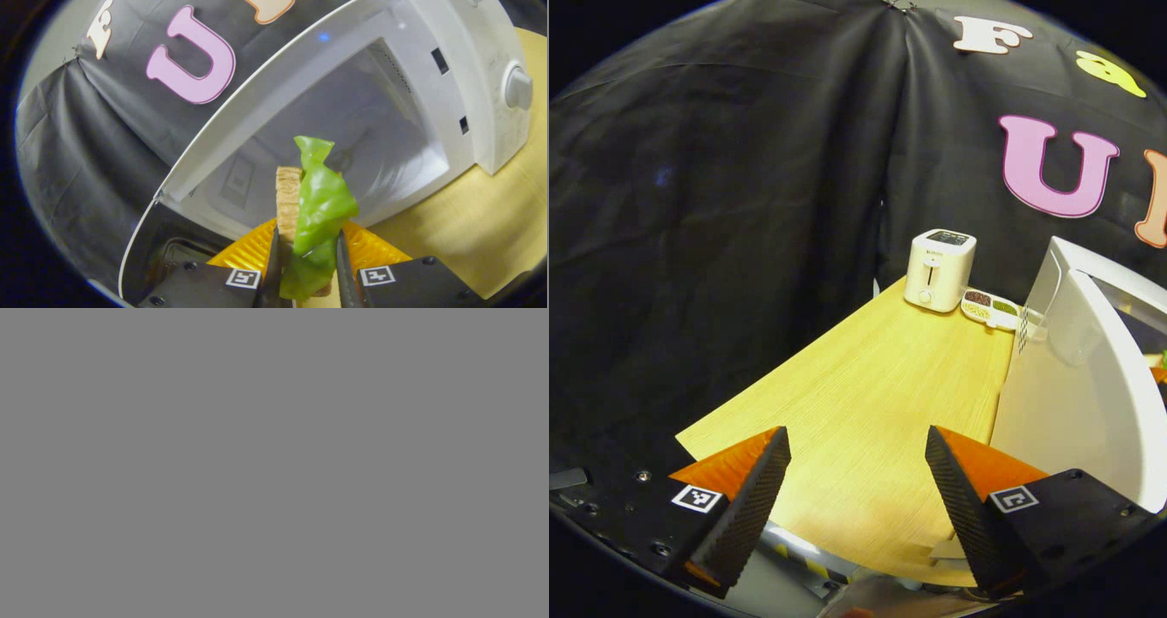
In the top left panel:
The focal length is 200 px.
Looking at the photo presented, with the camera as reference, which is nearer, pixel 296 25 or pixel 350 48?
pixel 350 48

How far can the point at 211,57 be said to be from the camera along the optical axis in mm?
458

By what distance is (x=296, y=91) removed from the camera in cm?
11.2

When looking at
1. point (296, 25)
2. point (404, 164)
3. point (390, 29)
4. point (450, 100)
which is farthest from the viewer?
point (296, 25)

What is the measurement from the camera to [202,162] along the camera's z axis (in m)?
0.166

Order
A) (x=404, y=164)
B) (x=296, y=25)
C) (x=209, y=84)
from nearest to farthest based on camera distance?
(x=404, y=164)
(x=296, y=25)
(x=209, y=84)

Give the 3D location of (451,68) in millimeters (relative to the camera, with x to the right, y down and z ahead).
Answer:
(123, -68, 79)

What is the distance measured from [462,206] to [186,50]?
70.5 centimetres

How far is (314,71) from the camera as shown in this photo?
0.103 metres

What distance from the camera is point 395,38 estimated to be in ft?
0.264

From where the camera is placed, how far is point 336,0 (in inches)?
12.14

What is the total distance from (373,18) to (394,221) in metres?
0.264

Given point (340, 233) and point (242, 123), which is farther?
point (242, 123)

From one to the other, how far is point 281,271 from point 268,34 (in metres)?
0.513

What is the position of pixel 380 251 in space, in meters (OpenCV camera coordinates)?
(0.055, 0.063, 0.082)

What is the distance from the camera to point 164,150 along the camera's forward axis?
2.322ft

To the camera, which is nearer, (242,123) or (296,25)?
(242,123)

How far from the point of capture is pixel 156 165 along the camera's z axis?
0.722 metres

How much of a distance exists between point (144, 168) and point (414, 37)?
881 millimetres

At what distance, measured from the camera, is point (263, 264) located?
85 millimetres

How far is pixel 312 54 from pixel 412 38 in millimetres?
68

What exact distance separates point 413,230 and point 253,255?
21.0 centimetres

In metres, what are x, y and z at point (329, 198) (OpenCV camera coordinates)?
(0.031, 0.030, 0.106)
